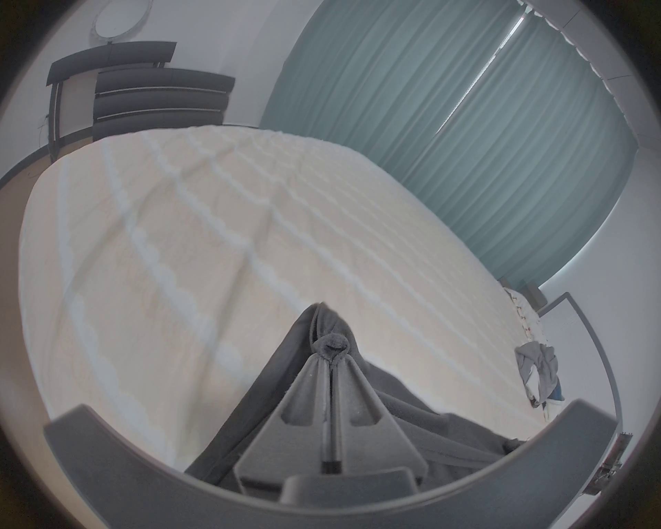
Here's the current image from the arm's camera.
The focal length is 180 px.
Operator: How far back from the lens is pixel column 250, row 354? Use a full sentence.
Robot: The distance between the lens and pixel column 250, row 354 is 112 mm.
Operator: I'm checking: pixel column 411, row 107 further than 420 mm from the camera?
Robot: yes
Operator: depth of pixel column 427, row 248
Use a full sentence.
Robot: Relative to the camera, pixel column 427, row 248 sits at a depth of 469 mm.
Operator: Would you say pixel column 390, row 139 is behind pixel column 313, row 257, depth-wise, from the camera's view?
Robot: yes
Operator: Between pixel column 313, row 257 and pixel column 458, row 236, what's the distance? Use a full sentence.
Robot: Going straight from pixel column 313, row 257 to pixel column 458, row 236 covers 1604 mm.
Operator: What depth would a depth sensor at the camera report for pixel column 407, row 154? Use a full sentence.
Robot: Relative to the camera, pixel column 407, row 154 sits at a depth of 1234 mm.
